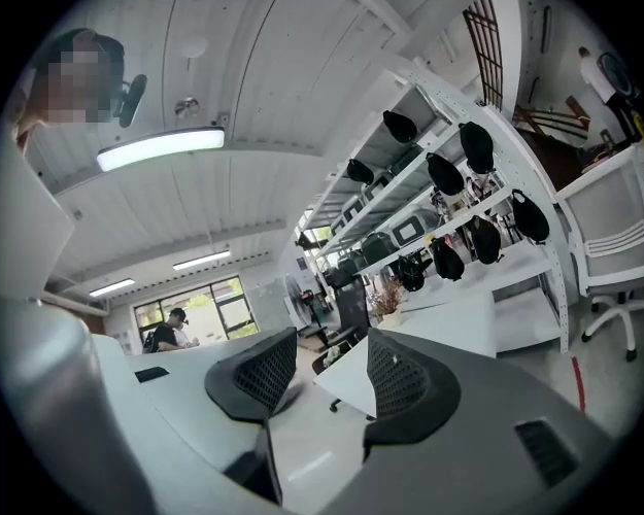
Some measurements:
Does the camera see the surface at x=364, y=293 from a shorter distance than the surface at x=266, y=178?
=> yep
Judge whether the table at x=454, y=317 lies more than 0.83 ft away from the camera.
=> yep
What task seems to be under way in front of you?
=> No clear task is under way; my gripper is just open in the room.
what is distance of the surface at x=404, y=285 to the camera
A rough figure will do.
=> 3 ft
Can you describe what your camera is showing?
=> It's a tilted fisheye view of a bright white workspace, with dark gripper fingers in the foreground, shelves with black items hanging from them, a white chair, windows and a few people.
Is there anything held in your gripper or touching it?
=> No, I don't see anything held between the gripper's fingers.
